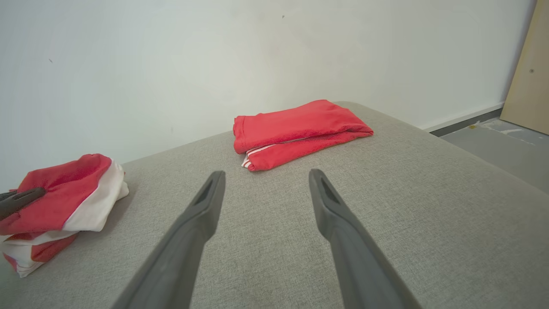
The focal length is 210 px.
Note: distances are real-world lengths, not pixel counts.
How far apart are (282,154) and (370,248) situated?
0.791 ft

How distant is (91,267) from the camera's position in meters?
0.22

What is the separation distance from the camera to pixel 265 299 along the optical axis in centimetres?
16.7

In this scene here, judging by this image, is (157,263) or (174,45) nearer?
(157,263)

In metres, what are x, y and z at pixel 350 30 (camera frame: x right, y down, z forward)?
(0.210, -0.393, 0.576)

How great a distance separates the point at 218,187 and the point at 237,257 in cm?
12.6

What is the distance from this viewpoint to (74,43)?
0.46 m

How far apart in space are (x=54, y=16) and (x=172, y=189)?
52.4 centimetres

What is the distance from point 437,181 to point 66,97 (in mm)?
786

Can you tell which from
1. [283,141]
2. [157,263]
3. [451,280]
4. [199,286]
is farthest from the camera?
[283,141]

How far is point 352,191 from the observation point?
0.24 meters

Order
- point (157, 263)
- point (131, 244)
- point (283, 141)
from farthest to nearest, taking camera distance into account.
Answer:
point (283, 141) > point (131, 244) > point (157, 263)

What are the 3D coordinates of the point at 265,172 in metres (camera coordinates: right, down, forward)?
(-0.014, 0.003, 0.292)

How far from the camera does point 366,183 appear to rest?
0.24 m

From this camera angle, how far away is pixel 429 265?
0.526ft

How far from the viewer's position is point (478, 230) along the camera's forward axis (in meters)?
0.17

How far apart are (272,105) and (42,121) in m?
0.62

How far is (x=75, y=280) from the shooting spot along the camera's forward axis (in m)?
0.21

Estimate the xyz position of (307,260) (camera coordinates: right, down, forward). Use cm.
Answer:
(2.8, 8.0, 18.4)

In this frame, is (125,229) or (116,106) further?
(116,106)

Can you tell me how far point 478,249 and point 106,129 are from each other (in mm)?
763

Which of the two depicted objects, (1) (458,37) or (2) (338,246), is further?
(1) (458,37)

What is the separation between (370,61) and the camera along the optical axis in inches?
24.78
